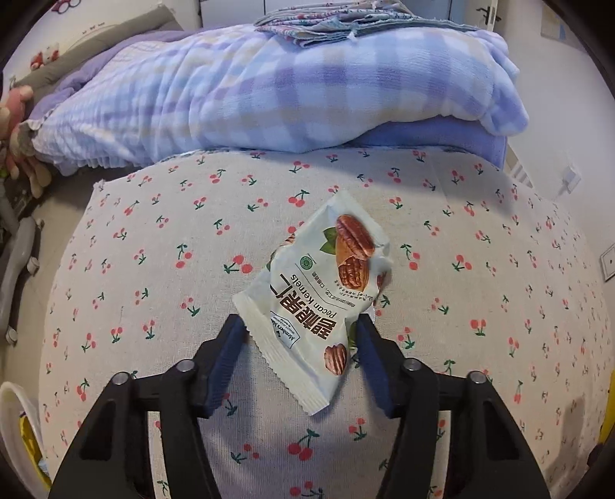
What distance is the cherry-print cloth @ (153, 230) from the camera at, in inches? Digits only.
6.1
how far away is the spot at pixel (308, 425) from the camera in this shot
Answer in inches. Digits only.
3.7
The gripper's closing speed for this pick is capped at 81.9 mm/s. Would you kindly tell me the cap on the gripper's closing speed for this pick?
The gripper's closing speed is capped at 81.9 mm/s.
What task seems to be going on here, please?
Picking up a snack packet
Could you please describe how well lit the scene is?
Well lit, with soft shadows
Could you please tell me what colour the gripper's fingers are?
The gripper's fingers are black.
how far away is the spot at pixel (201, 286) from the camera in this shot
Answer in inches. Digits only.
5.2
